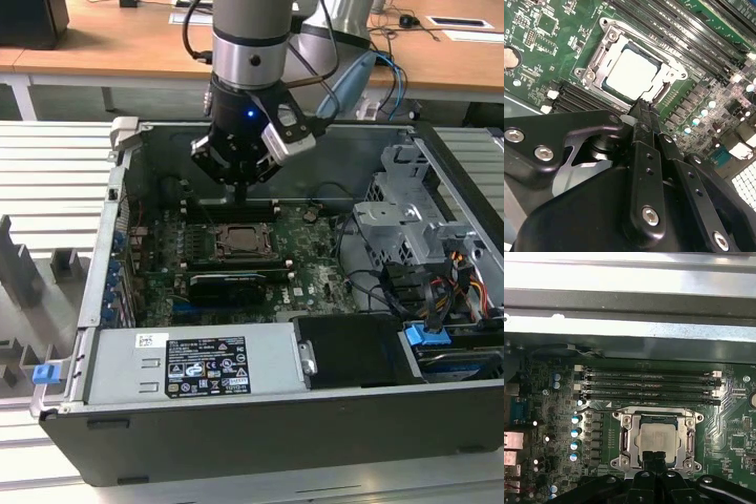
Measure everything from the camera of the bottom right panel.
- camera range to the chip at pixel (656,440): 22 centimetres
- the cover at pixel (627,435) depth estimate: 23 centimetres
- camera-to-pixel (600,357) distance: 24 centimetres
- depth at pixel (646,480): 11 centimetres
